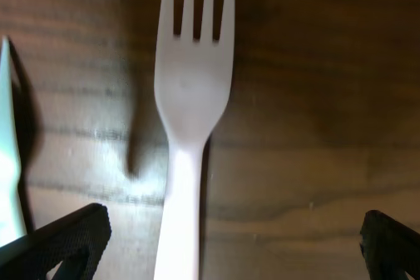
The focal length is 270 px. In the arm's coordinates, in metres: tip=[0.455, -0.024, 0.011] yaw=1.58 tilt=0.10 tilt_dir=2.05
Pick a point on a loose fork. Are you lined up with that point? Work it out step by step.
Loose fork: at (187, 97)
Spot straight below the gripper: (228, 191)
Offset right in the image ≈ -0.014 m
Offset up in the image ≈ 0.042 m
Image right, in the arm's axes = (cos(yaw), sin(yaw)) = (cos(1.58), sin(1.58)) = (-0.009, 1.000)
Image up, in the arm's axes = (-sin(yaw), cos(yaw)) = (-1.000, -0.009)
Move = offset right × image right + offset up × image up = -0.014 × (-0.009, 1.000) + 0.042 × (-1.000, -0.009) = (-0.042, -0.014) m
New position = tip + move = (0.455, -0.024) + (-0.042, -0.014) = (0.413, -0.038) m
Length of the move = √((-0.042)² + (-0.014)²) = 0.044 m
Lined up (within 0.02 m)? 0.044 ≥ 0.02, so no
